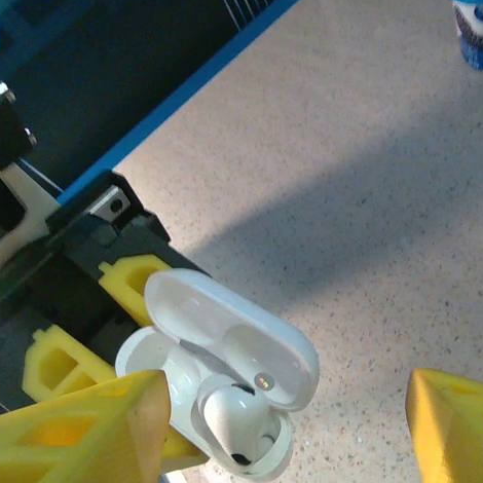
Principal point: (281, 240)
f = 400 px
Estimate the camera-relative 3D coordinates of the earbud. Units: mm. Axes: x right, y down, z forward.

[-10, 46, 101]

